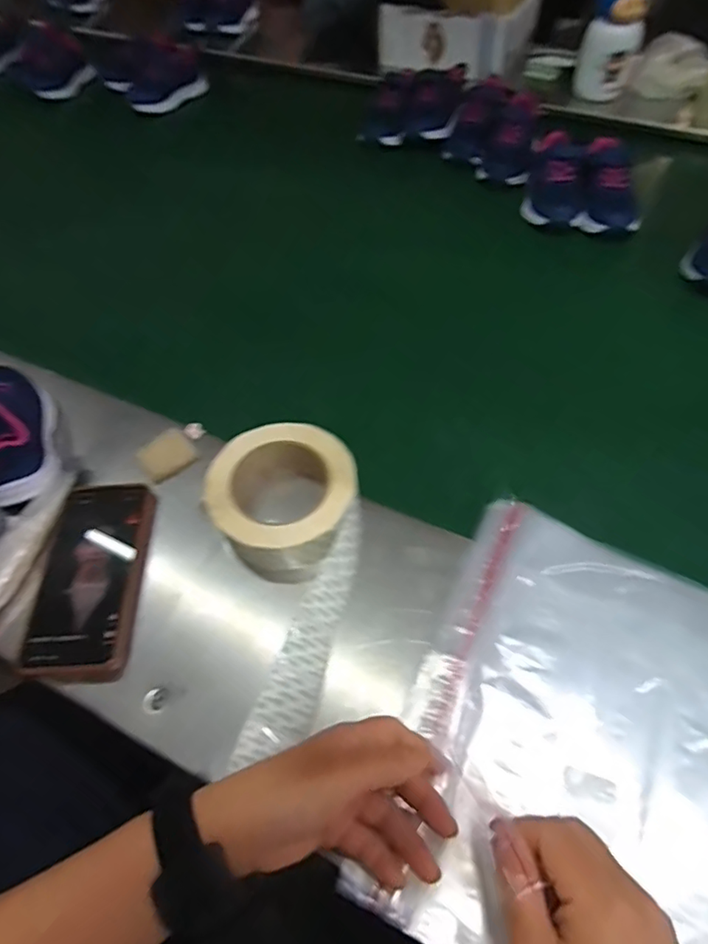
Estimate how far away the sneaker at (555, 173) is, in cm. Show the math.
Edge pixels: (565, 132), (544, 227)
True span parallel to the image plane ≈ 13.0 cm
Span in pixels = √((565 - 544)² + (227 - 132)²) = 97 px
Focal length ≈ 550 px
Distance from the camera = focal length · true span / span in pixels = 550 · 13.0 / 97 = 73.7 cm
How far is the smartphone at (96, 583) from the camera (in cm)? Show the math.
Edge pixels: (106, 484), (68, 683)
True span parallel to the image plane ≈ 16.1 cm
Span in pixels = √((106 - 68)² + (683 - 484)²) = 203 px
Distance from the camera = focal length · true span / span in pixels = 550 · 16.1 / 203 = 43.6 cm
